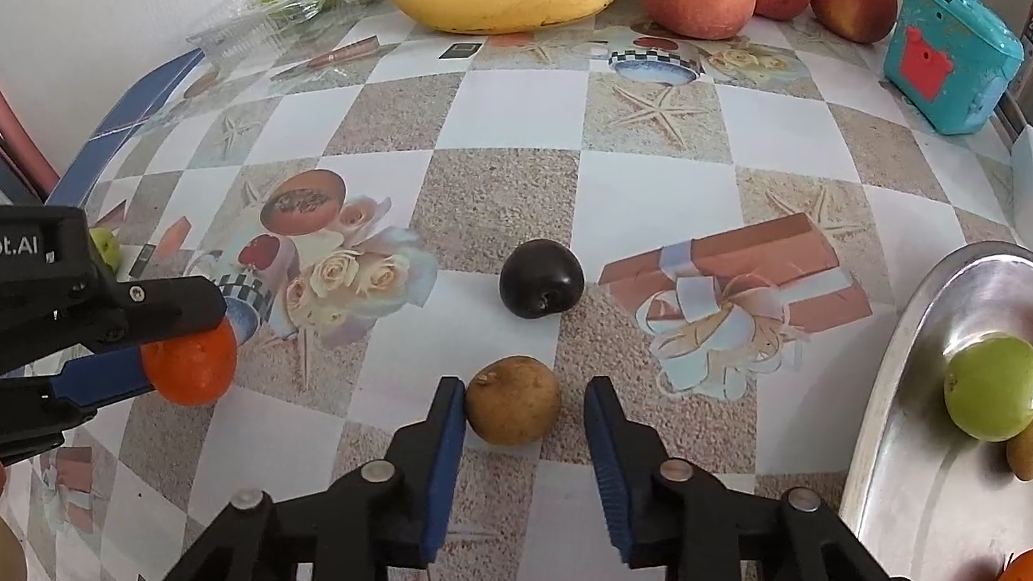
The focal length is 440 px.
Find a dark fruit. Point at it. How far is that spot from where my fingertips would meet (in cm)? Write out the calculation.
Where the fingertips would meet: pixel (523, 398), depth: about 12.9 cm
Dark fruit: pixel (540, 278), depth: about 13.1 cm
Forward = object depth - fingertip depth = 13.1 - 12.9 = 0.2 cm
Right of the fingertips: about 0.5 cm
Down from the fingertips: about -3.6 cm
Straight-line distance = sqrt(forward^2 + right^2 + down^2) = sqrt(0.2^2 + 0.5^2 + (-3.6)^2) = 3.6 cm
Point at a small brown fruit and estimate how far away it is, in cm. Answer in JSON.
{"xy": [512, 403], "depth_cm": 11.1}
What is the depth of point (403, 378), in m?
0.140
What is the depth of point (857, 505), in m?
0.070
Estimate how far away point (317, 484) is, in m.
0.124
